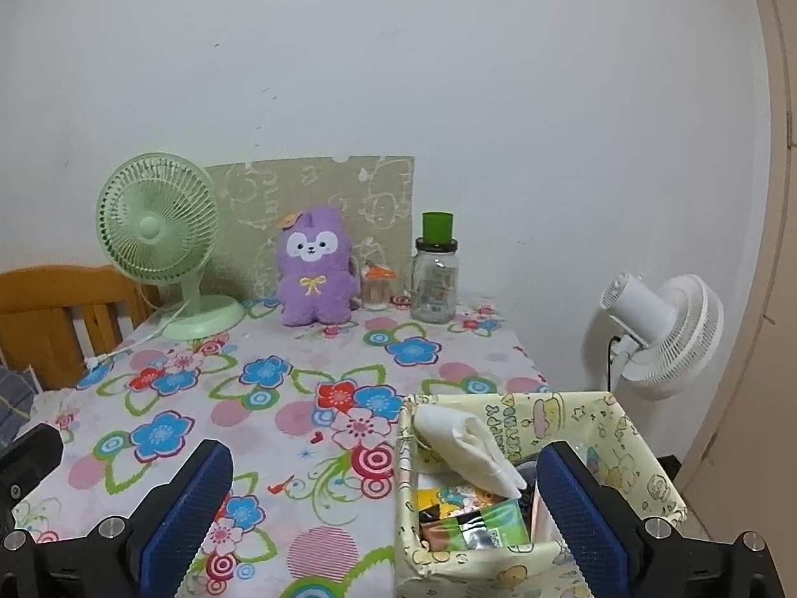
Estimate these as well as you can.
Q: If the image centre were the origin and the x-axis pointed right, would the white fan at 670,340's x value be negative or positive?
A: positive
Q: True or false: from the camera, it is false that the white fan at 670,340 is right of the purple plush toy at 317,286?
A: false
